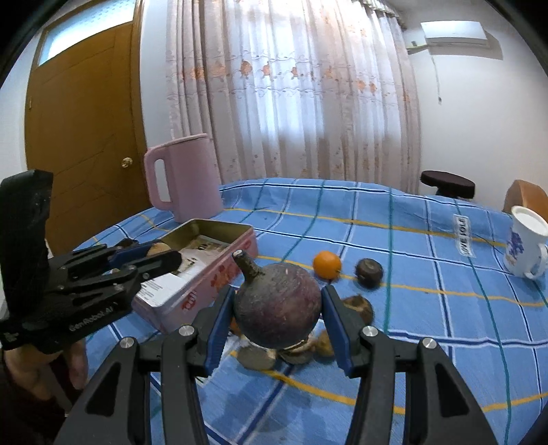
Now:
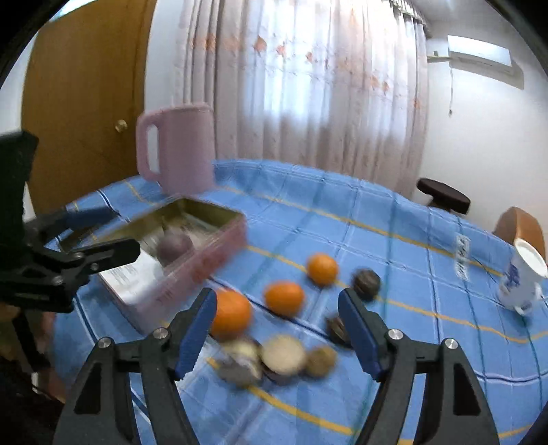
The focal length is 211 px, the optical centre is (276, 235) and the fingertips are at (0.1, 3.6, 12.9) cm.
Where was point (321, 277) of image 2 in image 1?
[327, 272]
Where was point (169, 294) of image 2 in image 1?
[192, 301]
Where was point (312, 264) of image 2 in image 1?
[317, 263]
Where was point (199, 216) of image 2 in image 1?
[213, 236]
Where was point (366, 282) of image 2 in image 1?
[368, 270]
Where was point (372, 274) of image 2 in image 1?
[373, 263]
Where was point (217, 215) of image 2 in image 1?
[229, 233]
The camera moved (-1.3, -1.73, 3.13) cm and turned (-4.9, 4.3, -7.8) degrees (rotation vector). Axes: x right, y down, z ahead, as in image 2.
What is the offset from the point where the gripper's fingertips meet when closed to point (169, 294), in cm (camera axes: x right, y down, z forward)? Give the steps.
Same point in image 1: (192, 301)
Lens distortion: too large to triangulate
Depth ≈ 18.2 cm
Right of the camera ≈ -10.5 cm
Down from the camera ≈ 5.8 cm
Offset = (right, down, depth) − fingertips = (-10.5, 5.8, 18.2) − (0.1, 3.6, 12.9) = (-10.6, 2.2, 5.3) cm
Between the fingers? no
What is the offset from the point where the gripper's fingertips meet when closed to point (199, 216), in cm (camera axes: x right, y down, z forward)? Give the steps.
Same point in image 1: (213, 236)
Lens distortion: small
Corrected for the turn = (213, 236) rotated by (4.9, -4.3, 7.8) degrees = (197, 208)
Shift in y = 208 − 216 = -8 px, too small to triangulate
Depth ≈ 34.1 cm
Right of the camera ≈ -13.0 cm
Down from the camera ≈ -3.3 cm
Offset = (right, down, depth) − fingertips = (-13.0, -3.3, 34.1) − (0.1, 3.6, 12.9) = (-13.1, -6.9, 21.2) cm
Between the fingers? no
